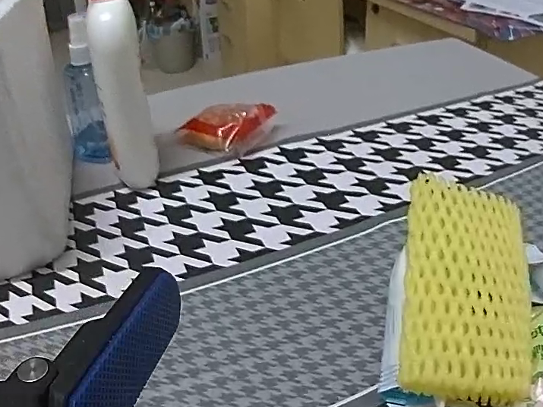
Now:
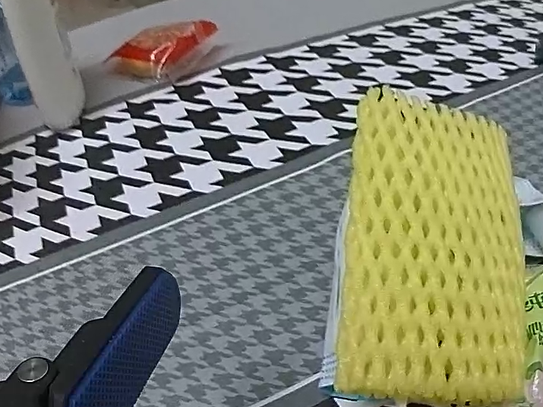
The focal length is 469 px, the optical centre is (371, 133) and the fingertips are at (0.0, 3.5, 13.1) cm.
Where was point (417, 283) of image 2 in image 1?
[456, 312]
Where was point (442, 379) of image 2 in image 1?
[473, 377]
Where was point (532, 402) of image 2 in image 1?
[536, 400]
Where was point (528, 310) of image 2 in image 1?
[533, 336]
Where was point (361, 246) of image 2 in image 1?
[416, 285]
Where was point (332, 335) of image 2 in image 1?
[391, 351]
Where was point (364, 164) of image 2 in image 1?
[417, 229]
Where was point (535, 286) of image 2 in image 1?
[539, 320]
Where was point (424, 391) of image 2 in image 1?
[460, 386]
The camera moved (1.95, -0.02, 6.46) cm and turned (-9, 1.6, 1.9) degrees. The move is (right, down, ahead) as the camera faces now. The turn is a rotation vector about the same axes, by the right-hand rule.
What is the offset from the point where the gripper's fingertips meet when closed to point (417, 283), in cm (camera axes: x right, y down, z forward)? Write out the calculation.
In image 1: (456, 312)
Lens distortion: too large to triangulate
Depth by eye: about 13.8 cm
Right of the camera: about 1.4 cm
Down from the camera: about 4.6 cm
From the fingertips = (right, down, depth) - fingertips = (1.4, 4.6, 13.8) - (0.0, 3.5, 13.1) = (1.4, 1.1, 0.7) cm
If I closed now, would that point be between the fingertips? maybe
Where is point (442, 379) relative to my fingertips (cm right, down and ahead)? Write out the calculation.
In image 1: (473, 377)
Lens distortion: too large to triangulate
Depth by eye: about 12.2 cm
Right of the camera: about 2.1 cm
Down from the camera: about 7.1 cm
From the fingertips = (right, down, depth) - fingertips = (2.1, 7.1, 12.2) - (0.0, 3.5, 13.1) = (2.1, 3.6, -0.9) cm
If I closed now, would that point be between the fingertips? no
